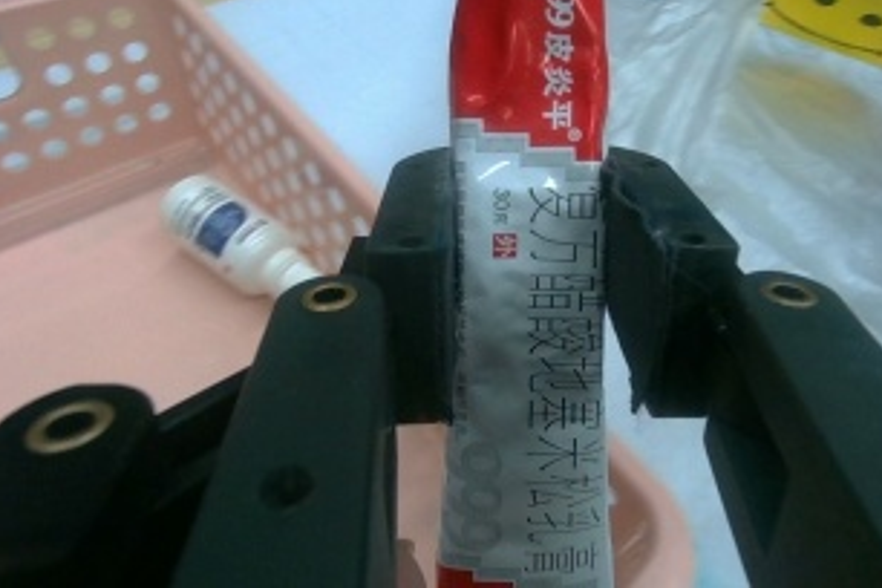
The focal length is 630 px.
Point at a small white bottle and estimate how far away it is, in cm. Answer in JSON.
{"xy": [234, 234], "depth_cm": 23.8}
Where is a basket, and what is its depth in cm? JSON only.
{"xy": [56, 82], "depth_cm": 25.6}
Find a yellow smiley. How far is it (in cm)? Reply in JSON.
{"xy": [851, 12], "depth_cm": 43.3}
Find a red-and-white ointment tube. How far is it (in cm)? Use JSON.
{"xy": [531, 113], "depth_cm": 9.4}
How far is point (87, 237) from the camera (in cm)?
26.5
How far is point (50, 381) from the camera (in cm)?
22.4
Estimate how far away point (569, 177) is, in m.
0.095
